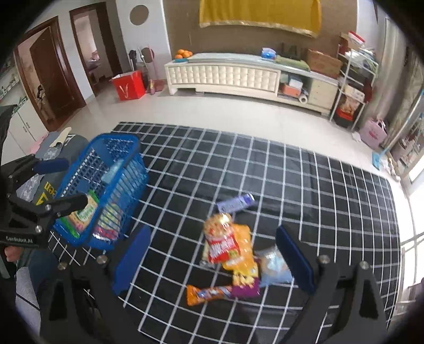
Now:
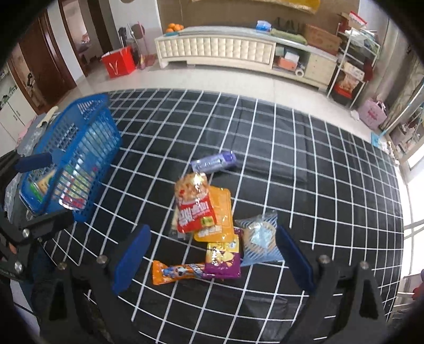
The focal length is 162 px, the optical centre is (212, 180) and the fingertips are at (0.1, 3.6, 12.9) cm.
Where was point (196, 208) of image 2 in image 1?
[225, 243]
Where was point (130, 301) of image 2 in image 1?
[162, 319]
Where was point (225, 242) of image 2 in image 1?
[247, 269]
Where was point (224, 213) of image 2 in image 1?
[245, 246]
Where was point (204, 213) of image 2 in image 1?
[231, 247]
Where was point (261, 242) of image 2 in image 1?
[275, 267]
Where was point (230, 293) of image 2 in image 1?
[250, 309]
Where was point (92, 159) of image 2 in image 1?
[125, 196]
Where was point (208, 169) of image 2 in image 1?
[231, 210]
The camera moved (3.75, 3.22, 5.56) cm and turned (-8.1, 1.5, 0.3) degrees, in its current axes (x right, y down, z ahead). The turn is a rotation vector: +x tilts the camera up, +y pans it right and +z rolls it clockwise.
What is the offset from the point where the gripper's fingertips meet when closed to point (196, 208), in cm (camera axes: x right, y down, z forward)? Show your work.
Match in image 1: (225, 243)
Lens distortion: small
Corrected for the turn = (225, 243) rotated by (8.1, -1.5, -0.3) degrees = (221, 218)
Parallax in x = 221 - 196 = 25 px
Pixels from centre = 221 - 212 = 9 px
Depth = (focal length · move right - pixels from centre · move ahead) / parallax = (162 · 3.75 - 9 · 5.56) / 25 = (607.5 - 50.04) / 25 = 557.46 / 25 = 22.3 cm
Right of the camera = (x - centre x) · depth / focal length = (196 - 212) · 22.3 / 162 = -2.2 cm
Down from the camera = (y - centre y) · depth / focal length = (208 - 180) · 22.3 / 162 = 3.9 cm
From the fingertips = (right, down, depth) - fingertips = (-2.2, 3.9, 22.3) - (0.1, 3.6, 12.9) = (-2.3, 0.3, 9.4) cm
Between the fingers? no
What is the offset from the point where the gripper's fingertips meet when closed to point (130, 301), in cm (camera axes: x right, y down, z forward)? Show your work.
Match in image 1: (162, 319)
Lens distortion: too large to triangulate
Depth ≈ 18.6 cm
Right of the camera ≈ -13.6 cm
Down from the camera ≈ 20.1 cm
From the fingertips = (right, down, depth) - fingertips = (-13.6, 20.1, 18.6) - (0.1, 3.6, 12.9) = (-13.7, 16.5, 5.7) cm
Between the fingers? no
